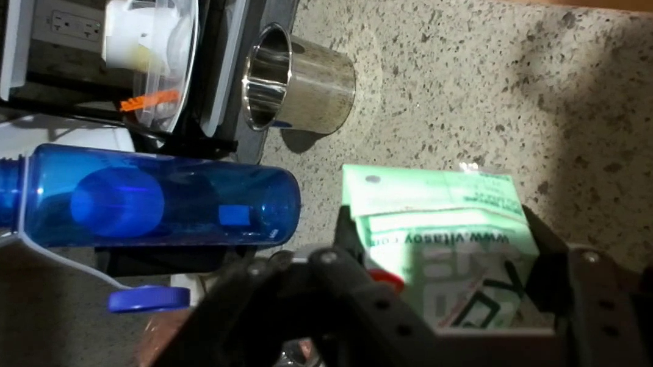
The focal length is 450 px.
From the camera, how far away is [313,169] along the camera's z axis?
0.47 metres

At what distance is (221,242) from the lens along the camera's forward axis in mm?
466

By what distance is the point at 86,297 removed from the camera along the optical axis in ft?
2.59

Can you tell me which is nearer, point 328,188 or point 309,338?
point 309,338

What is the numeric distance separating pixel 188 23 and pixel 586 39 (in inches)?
18.48

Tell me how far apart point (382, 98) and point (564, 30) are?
0.524 ft

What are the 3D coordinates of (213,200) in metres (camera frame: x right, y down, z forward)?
(-0.110, 0.017, 0.445)

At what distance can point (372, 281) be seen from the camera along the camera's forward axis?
0.11 metres

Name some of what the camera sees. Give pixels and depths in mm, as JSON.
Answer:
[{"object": "steel cup", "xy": [321, 86], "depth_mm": 405}, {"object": "juice box", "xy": [443, 204], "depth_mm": 147}]

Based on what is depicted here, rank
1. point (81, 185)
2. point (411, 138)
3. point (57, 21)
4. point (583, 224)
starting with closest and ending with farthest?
point (583, 224)
point (411, 138)
point (81, 185)
point (57, 21)

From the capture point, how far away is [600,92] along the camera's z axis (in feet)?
0.79

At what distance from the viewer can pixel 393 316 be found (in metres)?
0.09

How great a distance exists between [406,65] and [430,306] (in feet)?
0.88

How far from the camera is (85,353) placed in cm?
69.0

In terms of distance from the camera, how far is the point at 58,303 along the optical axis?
2.499 feet

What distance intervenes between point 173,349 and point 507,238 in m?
0.10

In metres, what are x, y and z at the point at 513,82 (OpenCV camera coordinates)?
(0.122, -0.066, 0.285)

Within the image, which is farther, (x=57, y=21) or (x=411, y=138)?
(x=57, y=21)
